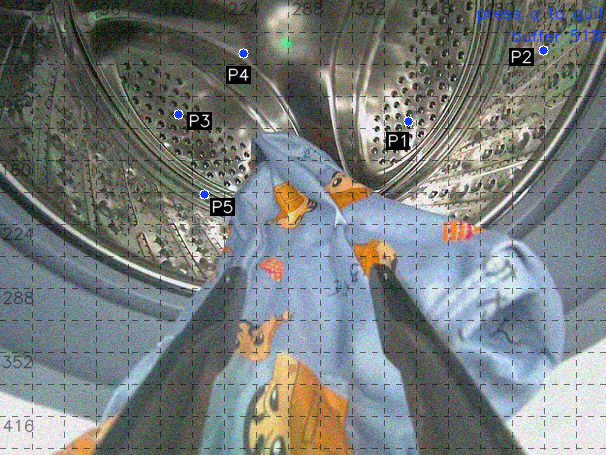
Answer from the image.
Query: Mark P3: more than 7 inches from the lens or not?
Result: yes
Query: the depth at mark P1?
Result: about 17.0 inches
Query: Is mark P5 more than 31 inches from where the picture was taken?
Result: no
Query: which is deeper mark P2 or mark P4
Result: mark P4
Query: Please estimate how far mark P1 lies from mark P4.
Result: about 9.5 inches
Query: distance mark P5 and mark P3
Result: about 4.8 inches
